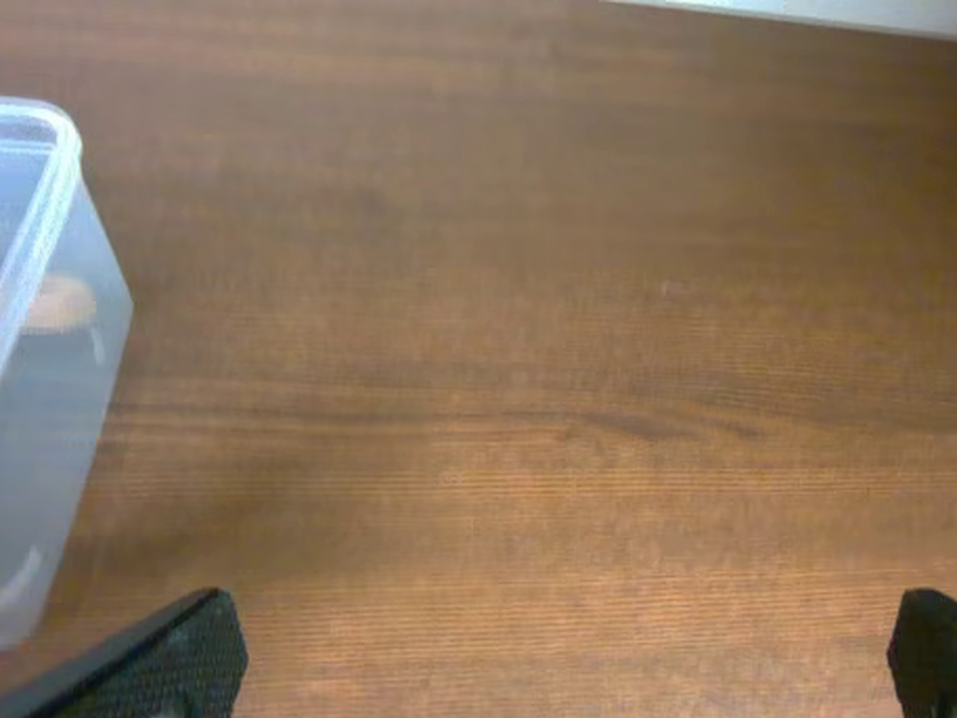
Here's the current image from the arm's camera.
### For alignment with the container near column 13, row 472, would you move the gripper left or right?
Left, that's it.

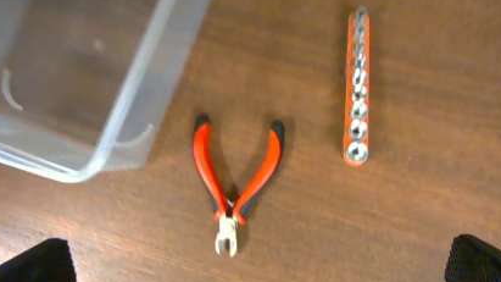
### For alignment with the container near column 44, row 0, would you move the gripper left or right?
Left, that's it.

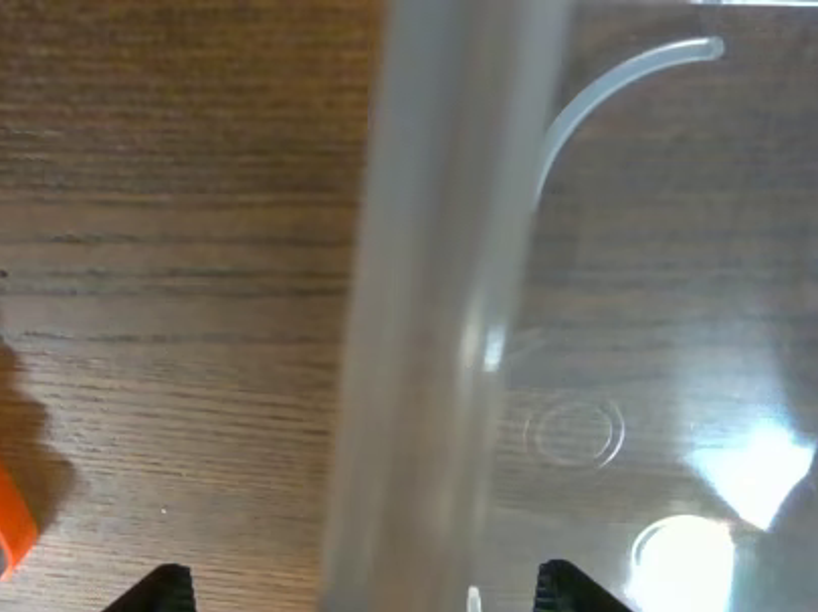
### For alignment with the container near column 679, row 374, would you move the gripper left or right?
Right, that's it.

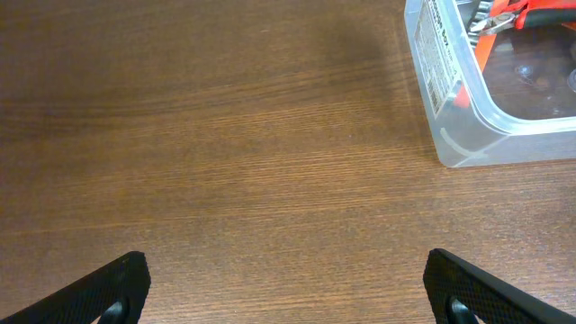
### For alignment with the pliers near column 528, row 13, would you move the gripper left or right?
Right, that's it.

